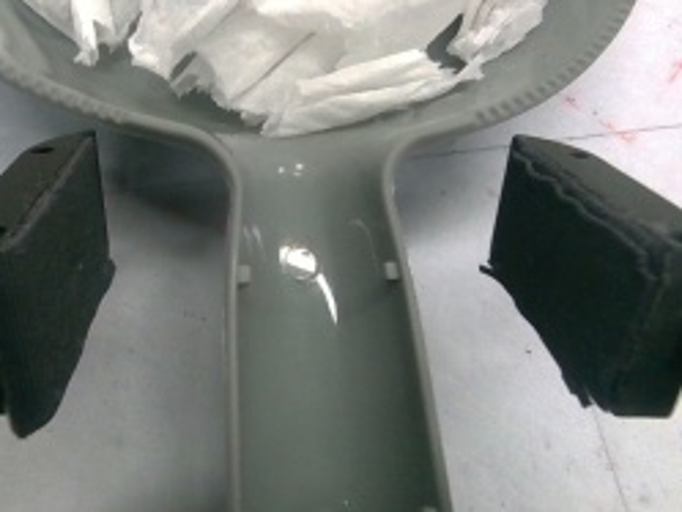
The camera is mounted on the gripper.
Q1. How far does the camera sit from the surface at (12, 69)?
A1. 8.1 cm

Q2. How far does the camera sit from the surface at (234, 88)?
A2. 10.5 cm

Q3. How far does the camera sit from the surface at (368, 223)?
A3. 9.1 cm

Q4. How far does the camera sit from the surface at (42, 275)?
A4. 6.3 cm

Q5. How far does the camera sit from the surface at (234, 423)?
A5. 7.4 cm

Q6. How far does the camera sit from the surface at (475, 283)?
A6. 13.1 cm

